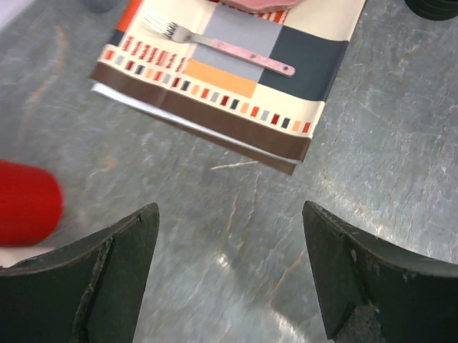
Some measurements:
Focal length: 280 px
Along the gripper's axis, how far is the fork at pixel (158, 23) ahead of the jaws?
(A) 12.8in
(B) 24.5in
A
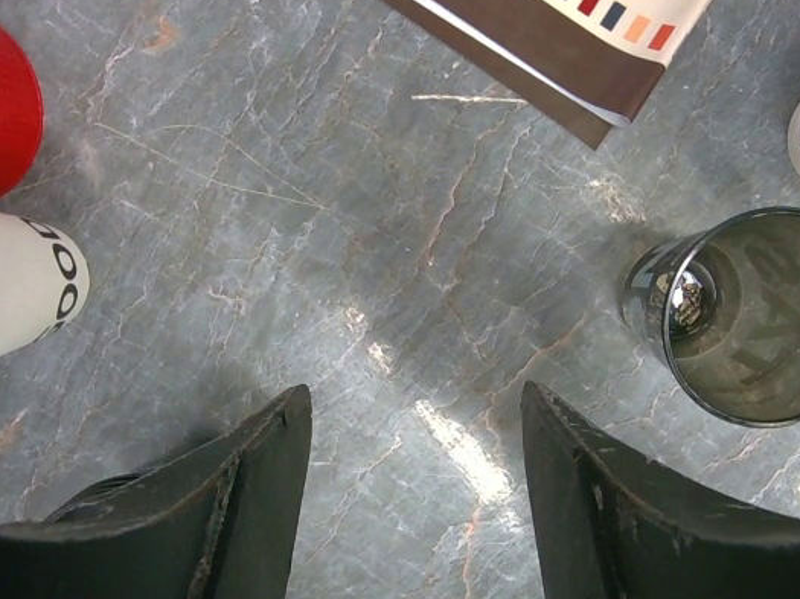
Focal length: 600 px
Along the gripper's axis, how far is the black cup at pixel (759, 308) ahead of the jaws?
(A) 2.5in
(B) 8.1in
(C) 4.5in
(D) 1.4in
C
